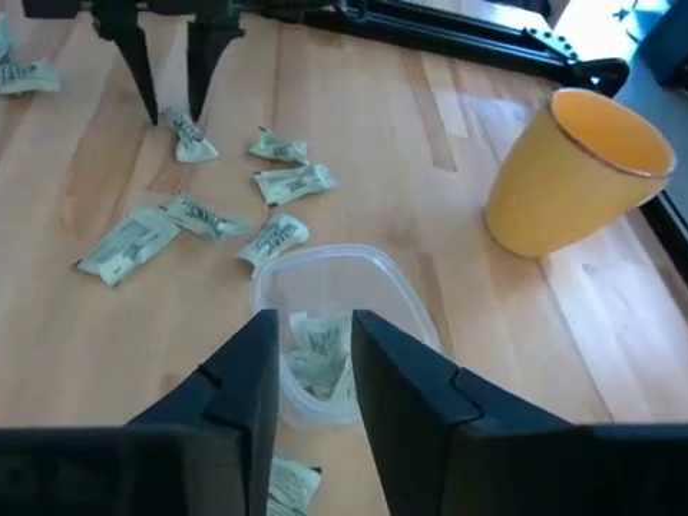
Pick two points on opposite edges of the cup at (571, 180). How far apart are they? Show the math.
Real size ≈ 7.9 cm
Edges: (518, 141), (617, 215)
Size in the image = √((617 − 518)² + (215 − 141)²) = 124 px
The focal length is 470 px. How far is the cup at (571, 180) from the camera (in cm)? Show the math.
Depth = focal length × real size / size in the image = 470 × 7.9 / 124 = 29.9 cm
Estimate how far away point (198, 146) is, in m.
0.355
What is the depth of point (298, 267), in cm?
24.5
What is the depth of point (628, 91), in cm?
257.5
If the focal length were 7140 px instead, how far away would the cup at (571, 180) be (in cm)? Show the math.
Depth = focal length × real size / size in the image = 7140 × 7.9 / 124 = 454.9 cm
